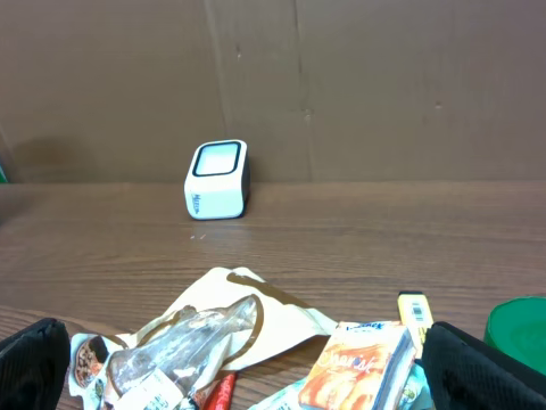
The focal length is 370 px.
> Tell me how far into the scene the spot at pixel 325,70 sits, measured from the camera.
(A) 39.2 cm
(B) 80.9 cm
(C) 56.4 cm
(C)
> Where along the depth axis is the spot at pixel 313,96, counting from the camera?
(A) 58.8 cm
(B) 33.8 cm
(A)
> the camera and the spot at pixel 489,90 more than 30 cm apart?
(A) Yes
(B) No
(A)
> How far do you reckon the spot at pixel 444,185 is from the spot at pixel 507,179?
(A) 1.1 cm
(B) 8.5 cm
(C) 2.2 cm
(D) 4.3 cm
(B)
